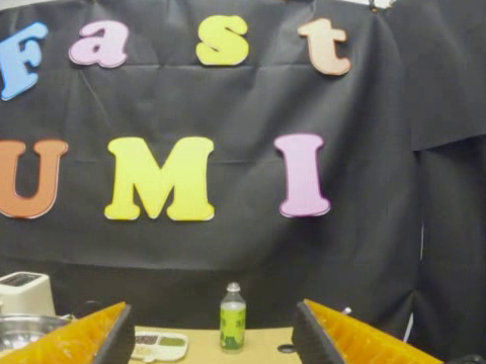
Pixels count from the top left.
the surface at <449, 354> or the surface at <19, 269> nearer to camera the surface at <449, 354>
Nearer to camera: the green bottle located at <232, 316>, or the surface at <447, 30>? the green bottle located at <232, 316>
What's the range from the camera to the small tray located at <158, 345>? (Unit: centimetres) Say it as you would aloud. seventy-one centimetres
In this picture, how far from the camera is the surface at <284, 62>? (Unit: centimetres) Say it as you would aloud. one hundred sixteen centimetres
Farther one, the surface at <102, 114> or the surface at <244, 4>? the surface at <244, 4>
